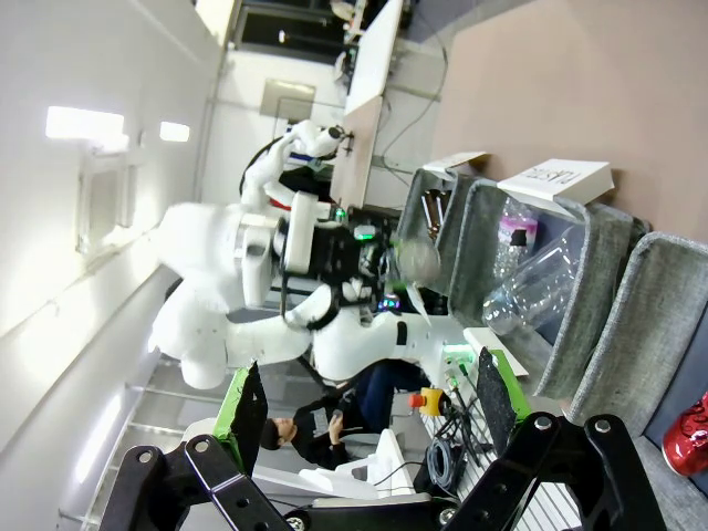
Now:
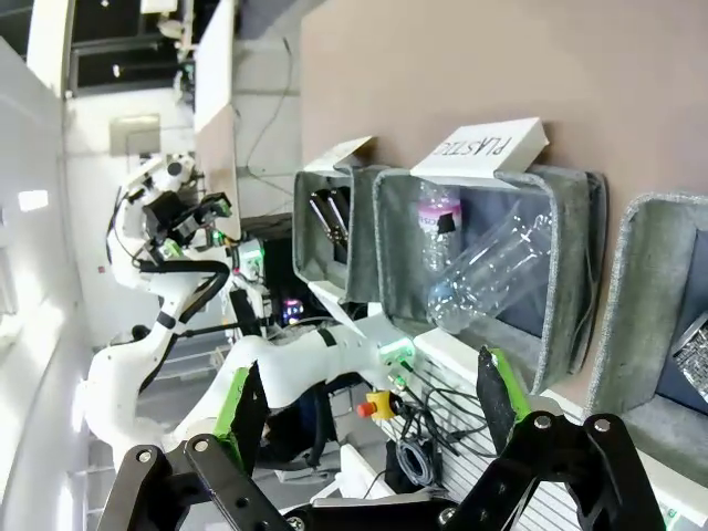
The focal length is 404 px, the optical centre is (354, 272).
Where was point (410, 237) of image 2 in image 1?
[491, 245]
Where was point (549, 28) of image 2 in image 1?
[637, 87]
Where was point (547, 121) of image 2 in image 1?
[618, 169]
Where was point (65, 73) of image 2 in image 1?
[232, 25]
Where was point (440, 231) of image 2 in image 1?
[512, 243]
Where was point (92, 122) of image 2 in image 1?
[248, 77]
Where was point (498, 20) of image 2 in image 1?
[601, 72]
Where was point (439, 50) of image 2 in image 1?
[553, 89]
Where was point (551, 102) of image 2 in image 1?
[626, 152]
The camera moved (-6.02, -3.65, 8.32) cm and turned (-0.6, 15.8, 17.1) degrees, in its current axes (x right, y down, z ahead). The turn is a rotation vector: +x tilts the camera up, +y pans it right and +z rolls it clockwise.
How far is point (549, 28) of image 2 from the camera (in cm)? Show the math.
Match in image 1: (637, 87)
Lens distortion: too large to triangulate
Depth by eye ~ 34.3 cm
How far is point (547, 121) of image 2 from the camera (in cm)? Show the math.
Match in image 1: (618, 169)
Lens distortion: too large to triangulate
Depth by eye ~ 38.2 cm
